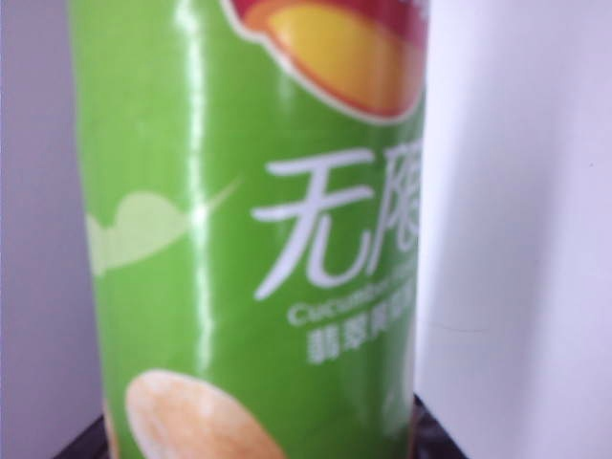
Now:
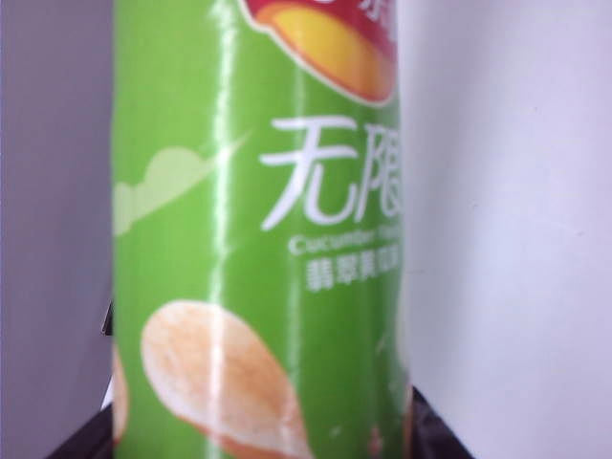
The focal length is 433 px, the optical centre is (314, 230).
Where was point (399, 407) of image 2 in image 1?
moved
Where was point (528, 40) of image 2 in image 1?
[579, 120]
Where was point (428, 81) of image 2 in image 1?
[481, 160]
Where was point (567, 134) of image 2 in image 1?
out of view
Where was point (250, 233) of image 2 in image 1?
moved
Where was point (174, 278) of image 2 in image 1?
moved
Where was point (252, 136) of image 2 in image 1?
moved
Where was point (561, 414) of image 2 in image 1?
out of view
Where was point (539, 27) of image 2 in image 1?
[589, 107]
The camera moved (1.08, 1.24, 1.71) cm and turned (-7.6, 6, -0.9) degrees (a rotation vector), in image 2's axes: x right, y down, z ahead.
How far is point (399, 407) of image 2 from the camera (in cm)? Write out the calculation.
Match in image 1: it moved, so can't triangulate
Estimated depth ≈ 8.4 cm
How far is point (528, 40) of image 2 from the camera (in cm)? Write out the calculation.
Match in image 1: (579, 120)
Lens distortion: small
Corrected for the turn = (579, 120) rotated by (7.6, -6, 0.9) degrees = (532, 68)
Disparity in y = 68 - 40 = 28 px
Pixels from centre = 68 - 230 = -162 px
Depth = (focal length * move down - pixels from centre * move ahead) / disparity = (433 * 1.24 - (-162) * 1.71) / 28 = (536.92 - (-277.02)) / 28 = 813.94 / 28 = 29.1 cm
